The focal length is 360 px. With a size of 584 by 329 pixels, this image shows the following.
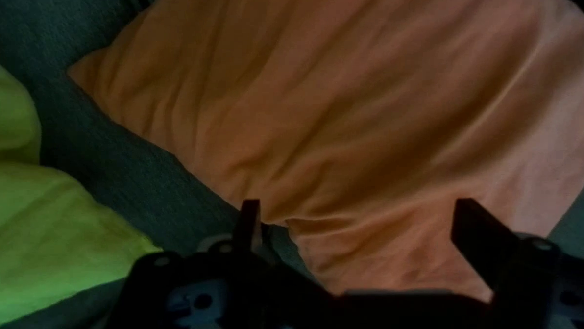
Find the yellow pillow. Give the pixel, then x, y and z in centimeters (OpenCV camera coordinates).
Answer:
(34,221), at (-17.0, 3.8, 23.7)

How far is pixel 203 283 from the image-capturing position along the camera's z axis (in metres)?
0.111

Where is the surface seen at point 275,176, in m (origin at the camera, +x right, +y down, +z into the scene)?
(-0.013, 0.009, 0.272)

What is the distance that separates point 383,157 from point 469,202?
0.396ft

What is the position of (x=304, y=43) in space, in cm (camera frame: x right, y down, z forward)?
(0.9, -8.2, 24.5)

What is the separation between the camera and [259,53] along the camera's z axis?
25.0cm

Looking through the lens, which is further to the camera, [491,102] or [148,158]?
[148,158]

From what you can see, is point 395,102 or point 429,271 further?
point 429,271

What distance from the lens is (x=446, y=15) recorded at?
0.246 m

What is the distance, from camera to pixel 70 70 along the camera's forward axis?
310mm

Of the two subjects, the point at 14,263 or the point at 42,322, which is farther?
the point at 42,322

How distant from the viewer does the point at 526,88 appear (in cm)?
27.2

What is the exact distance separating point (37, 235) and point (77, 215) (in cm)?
2.8

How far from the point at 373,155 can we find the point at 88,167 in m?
0.276

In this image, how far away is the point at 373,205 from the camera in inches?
10.89

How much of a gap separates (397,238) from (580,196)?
218 millimetres

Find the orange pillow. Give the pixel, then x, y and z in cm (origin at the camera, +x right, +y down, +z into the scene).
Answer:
(328, 108), at (2.6, -4.0, 25.7)

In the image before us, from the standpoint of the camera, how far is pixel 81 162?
1.152 ft

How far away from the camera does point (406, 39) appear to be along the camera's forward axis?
24.7 cm
